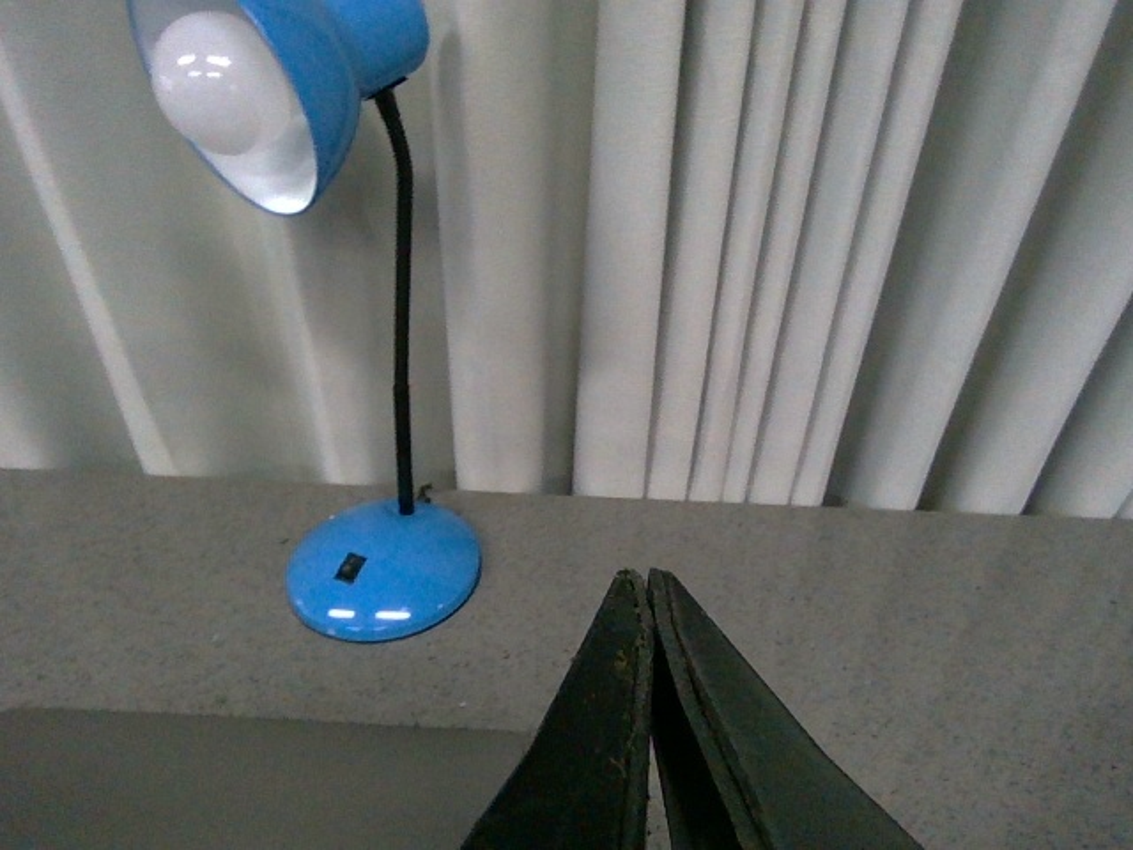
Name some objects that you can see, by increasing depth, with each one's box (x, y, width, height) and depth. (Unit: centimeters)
- blue desk lamp: [127, 0, 353, 643]; 31.3 cm
- dark gray flat panel: [0, 710, 526, 140]; 35.6 cm
- white curtain: [0, 0, 1133, 517]; 46.7 cm

